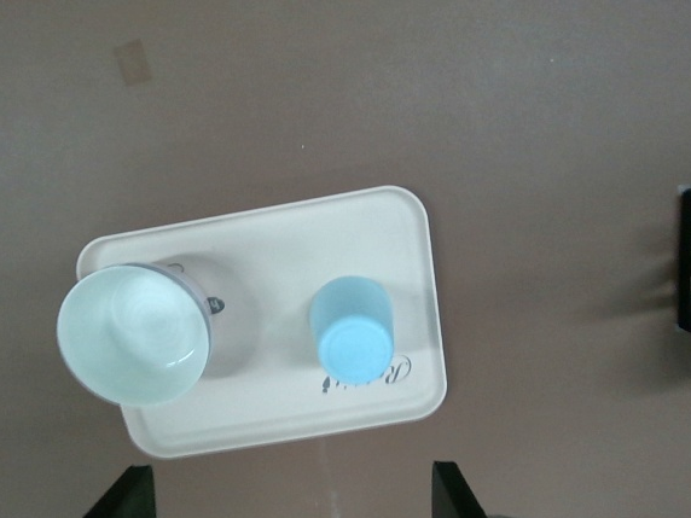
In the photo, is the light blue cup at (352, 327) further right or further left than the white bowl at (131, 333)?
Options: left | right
right
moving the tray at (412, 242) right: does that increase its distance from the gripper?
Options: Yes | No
Yes
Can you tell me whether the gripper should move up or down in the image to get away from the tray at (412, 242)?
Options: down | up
down
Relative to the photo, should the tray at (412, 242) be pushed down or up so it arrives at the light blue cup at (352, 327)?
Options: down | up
down
